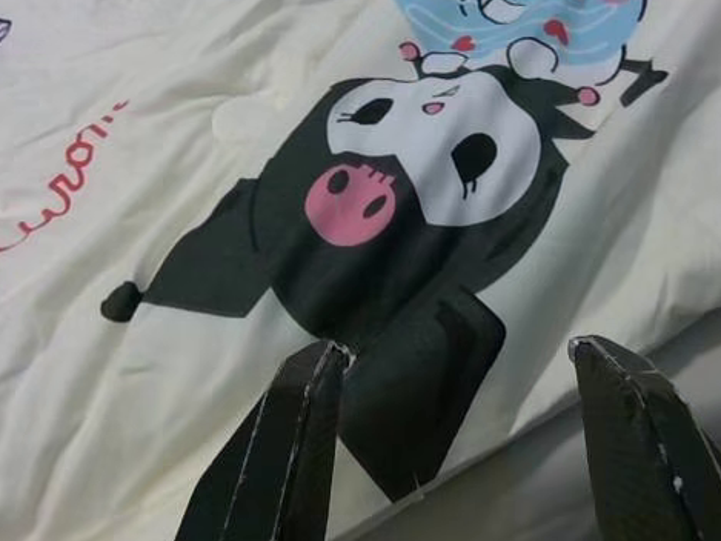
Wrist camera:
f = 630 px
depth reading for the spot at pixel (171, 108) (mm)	367
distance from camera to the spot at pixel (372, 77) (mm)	313
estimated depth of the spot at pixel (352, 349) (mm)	248
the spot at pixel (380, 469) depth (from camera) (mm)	220
